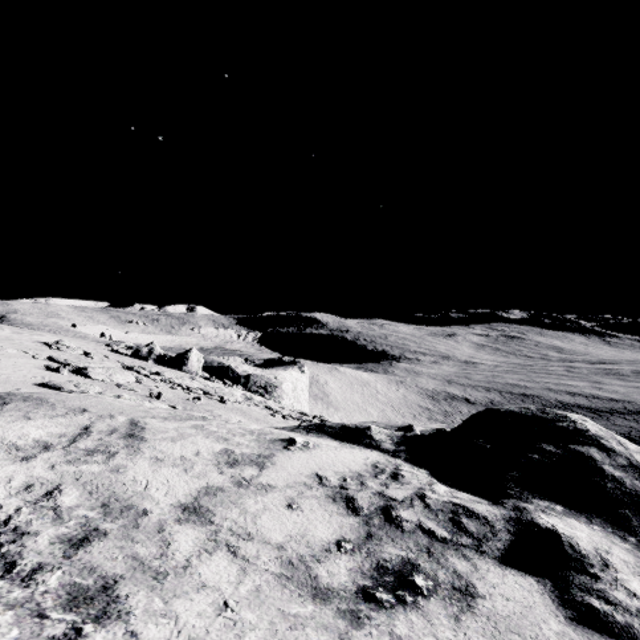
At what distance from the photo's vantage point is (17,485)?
577cm

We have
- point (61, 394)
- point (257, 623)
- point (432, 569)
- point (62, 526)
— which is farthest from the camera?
point (61, 394)

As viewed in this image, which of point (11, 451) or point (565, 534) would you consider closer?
point (565, 534)

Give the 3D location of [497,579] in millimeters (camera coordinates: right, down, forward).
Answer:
(2385, 3511, 5387)

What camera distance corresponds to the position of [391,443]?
35.0 feet

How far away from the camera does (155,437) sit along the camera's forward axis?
8.26 m

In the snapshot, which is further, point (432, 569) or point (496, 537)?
point (496, 537)

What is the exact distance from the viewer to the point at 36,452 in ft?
22.8

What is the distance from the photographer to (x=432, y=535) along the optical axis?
20.1ft

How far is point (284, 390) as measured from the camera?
49835 millimetres

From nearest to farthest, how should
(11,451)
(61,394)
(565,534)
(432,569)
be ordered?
(432,569), (565,534), (11,451), (61,394)

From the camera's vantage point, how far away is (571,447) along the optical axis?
912 centimetres

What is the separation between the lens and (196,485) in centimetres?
664

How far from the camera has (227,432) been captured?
31.0 feet

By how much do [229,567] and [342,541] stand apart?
1.66 metres

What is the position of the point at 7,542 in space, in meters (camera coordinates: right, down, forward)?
(-3.30, 2.40, 4.57)

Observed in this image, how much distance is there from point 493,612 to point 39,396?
9797mm

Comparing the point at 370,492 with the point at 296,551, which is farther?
the point at 370,492

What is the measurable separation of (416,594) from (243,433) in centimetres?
562

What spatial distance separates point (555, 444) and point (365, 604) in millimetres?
6835

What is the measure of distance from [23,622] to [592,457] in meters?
9.77

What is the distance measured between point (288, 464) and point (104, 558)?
12.6 ft

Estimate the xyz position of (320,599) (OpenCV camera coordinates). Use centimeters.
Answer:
(1, 317, 461)
